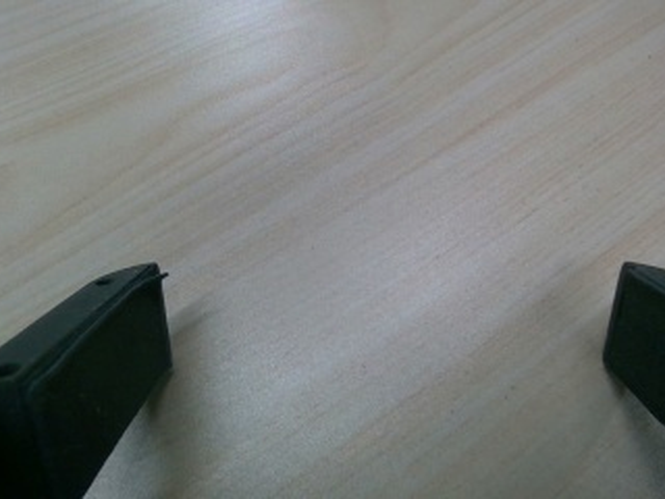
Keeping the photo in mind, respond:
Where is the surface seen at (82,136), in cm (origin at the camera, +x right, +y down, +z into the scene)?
(-7.1, -3.2, 12.9)

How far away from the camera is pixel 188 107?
0.13m

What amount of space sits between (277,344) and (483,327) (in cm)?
4.7

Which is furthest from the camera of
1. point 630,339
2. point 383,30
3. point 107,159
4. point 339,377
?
point 383,30

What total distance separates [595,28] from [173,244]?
0.486 ft

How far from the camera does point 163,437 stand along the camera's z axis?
9.3 cm

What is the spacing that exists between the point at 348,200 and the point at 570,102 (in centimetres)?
7.4

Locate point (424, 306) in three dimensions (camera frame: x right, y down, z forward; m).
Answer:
(0.021, 0.013, 0.104)

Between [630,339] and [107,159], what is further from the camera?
[107,159]

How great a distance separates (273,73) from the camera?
139 millimetres

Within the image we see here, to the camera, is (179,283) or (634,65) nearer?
(179,283)

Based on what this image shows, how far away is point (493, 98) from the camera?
0.13 metres

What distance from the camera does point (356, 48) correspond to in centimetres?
14.3

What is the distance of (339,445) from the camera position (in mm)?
91

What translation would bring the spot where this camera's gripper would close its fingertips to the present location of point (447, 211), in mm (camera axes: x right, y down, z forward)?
(18, -17, 2)

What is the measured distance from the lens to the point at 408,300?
105 millimetres

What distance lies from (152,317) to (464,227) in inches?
2.95

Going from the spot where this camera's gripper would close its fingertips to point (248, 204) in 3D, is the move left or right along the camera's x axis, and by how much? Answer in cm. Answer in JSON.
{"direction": "left", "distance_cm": 3.4}

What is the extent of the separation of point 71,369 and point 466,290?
0.264 ft

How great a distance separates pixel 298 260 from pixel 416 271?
29 millimetres

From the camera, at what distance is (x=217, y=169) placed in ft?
0.40

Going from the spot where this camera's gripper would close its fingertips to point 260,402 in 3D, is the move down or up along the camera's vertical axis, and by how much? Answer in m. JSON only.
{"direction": "down", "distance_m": 0.025}

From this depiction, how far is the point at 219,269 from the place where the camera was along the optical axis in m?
0.11

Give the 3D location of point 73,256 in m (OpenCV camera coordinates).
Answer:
(-0.064, 0.002, 0.112)

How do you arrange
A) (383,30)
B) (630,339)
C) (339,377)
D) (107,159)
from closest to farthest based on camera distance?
1. (630,339)
2. (339,377)
3. (107,159)
4. (383,30)

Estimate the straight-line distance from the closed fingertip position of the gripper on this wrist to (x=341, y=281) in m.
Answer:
0.01

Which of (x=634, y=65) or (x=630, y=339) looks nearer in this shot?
(x=630, y=339)
